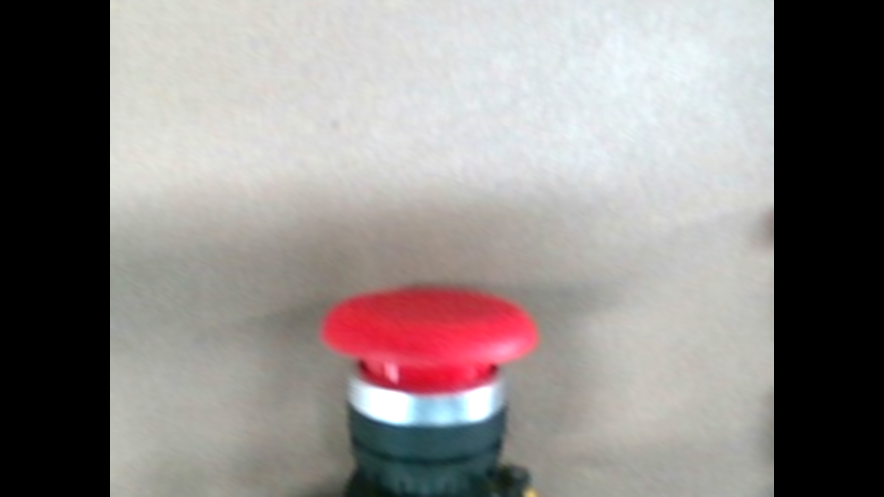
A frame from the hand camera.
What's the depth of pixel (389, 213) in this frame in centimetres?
15.0 cm
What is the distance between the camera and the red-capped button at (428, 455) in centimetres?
12.7 cm
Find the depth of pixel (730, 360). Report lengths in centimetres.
15.2 cm
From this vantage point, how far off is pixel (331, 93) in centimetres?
14.7 cm
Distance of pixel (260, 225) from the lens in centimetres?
15.0 cm
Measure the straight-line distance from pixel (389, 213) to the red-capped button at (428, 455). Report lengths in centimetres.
4.9 cm
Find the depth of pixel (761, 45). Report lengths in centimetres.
14.6 cm
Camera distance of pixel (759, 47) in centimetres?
14.6 cm
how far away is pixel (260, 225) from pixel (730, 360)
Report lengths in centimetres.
10.0 cm
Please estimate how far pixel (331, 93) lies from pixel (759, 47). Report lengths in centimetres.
8.4 cm
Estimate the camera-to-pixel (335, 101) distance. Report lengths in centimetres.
14.8 cm
